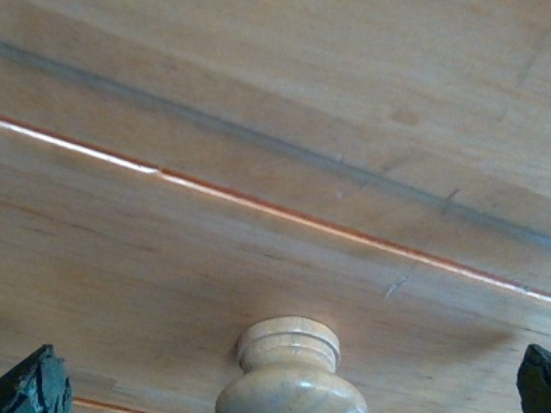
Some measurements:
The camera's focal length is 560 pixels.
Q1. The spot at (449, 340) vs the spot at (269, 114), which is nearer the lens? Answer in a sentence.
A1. Comparing the spot at (449, 340) with the spot at (269, 114), the nearer to the camera is the spot at (269, 114).

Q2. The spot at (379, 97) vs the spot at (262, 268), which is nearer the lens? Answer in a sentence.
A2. Comparing the spot at (379, 97) with the spot at (262, 268), the nearer to the camera is the spot at (379, 97).

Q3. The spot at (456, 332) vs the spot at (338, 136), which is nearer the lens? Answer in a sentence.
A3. Comparing the spot at (456, 332) with the spot at (338, 136), the nearer to the camera is the spot at (338, 136).

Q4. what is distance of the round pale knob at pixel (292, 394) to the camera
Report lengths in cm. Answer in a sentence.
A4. The depth of the round pale knob at pixel (292, 394) is 8.5 centimetres.

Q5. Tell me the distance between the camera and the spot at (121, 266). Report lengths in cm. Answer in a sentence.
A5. In camera coordinates, the spot at (121, 266) has a depth of 8.8 centimetres.

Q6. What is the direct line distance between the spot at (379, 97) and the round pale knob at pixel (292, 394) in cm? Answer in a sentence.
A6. The Euclidean distance from the spot at (379, 97) to the round pale knob at pixel (292, 394) measures 4.6 centimetres.

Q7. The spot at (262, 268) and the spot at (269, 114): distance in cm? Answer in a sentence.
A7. The 3D distance between the spot at (262, 268) and the spot at (269, 114) comes to 2.8 centimetres.

